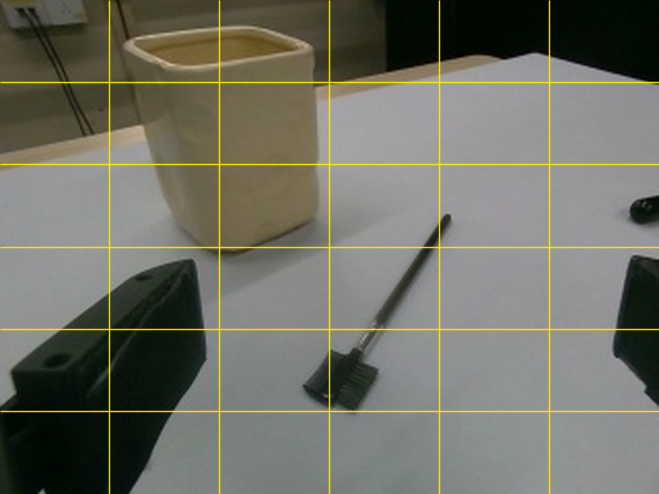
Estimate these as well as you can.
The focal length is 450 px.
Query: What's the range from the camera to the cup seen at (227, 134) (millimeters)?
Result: 224 millimetres
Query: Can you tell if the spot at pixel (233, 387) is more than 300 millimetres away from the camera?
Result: no
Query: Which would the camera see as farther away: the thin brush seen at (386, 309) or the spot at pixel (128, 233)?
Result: the spot at pixel (128, 233)
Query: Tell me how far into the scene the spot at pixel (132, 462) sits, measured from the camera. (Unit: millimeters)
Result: 71 millimetres
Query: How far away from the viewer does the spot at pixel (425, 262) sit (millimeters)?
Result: 263 millimetres
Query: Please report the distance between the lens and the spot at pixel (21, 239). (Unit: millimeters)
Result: 292 millimetres
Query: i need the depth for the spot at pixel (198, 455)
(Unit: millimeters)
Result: 174 millimetres
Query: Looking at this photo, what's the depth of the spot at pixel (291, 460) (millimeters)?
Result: 170 millimetres
